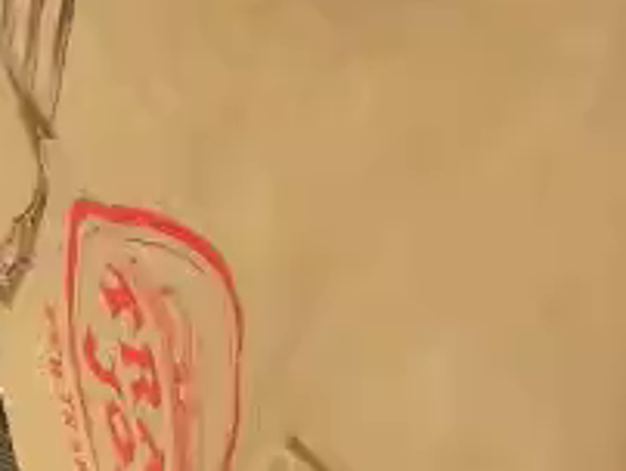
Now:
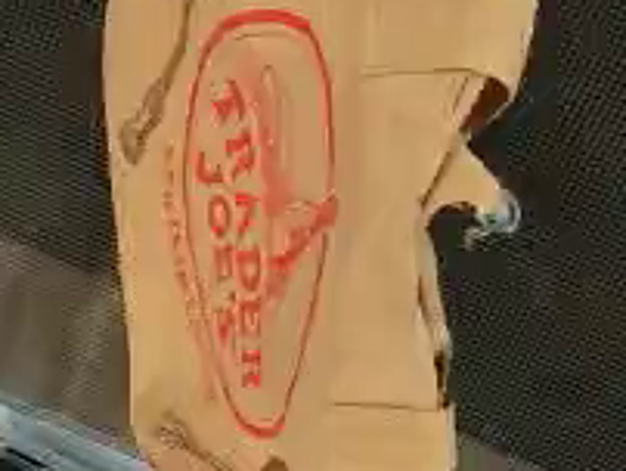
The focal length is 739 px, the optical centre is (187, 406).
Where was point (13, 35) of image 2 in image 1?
out of view
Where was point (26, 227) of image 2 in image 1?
out of view
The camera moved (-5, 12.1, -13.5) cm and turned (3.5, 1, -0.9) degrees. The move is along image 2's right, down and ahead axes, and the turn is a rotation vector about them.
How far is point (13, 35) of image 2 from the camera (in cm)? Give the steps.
Same point in image 1: out of view, so can't triangulate
Depth ≈ 47.5 cm
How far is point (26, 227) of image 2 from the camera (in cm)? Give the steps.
Same point in image 1: out of view, so can't triangulate
Depth ≈ 51.5 cm
